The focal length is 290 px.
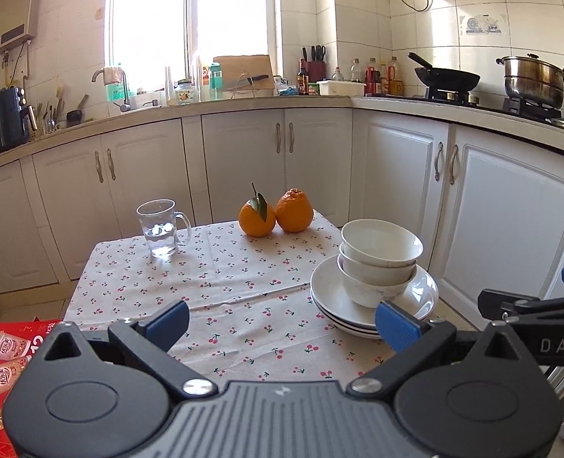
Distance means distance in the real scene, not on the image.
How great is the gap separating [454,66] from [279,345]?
1.584 m

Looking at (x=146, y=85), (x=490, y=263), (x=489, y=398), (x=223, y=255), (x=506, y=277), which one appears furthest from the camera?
(x=146, y=85)

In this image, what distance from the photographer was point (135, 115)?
99.9 cm

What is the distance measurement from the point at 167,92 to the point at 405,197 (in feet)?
4.407

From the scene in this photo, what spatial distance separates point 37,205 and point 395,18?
90.88 inches

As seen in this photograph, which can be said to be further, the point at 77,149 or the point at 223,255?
the point at 77,149

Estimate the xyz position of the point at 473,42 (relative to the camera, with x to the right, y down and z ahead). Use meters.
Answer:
(0.952, -0.939, 0.957)

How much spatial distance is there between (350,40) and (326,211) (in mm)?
1061

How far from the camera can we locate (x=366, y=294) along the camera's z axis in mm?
338

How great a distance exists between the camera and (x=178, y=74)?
1472mm

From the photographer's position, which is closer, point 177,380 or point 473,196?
point 177,380

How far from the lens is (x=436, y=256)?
101.3 centimetres

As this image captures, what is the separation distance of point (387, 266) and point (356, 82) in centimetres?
150.3

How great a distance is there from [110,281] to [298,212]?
0.400m

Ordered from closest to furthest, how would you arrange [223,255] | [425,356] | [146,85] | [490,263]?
[425,356]
[223,255]
[490,263]
[146,85]

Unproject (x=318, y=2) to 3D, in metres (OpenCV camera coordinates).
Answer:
(0.241, -1.487, 1.441)

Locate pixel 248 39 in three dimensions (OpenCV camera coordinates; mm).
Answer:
(-216, -1216, 1537)

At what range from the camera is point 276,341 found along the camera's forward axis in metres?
0.346

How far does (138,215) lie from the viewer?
499 mm

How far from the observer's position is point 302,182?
143.2 centimetres

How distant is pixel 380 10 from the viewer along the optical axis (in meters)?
1.389

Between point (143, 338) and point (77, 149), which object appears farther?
point (77, 149)

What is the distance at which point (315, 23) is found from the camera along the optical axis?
1538mm
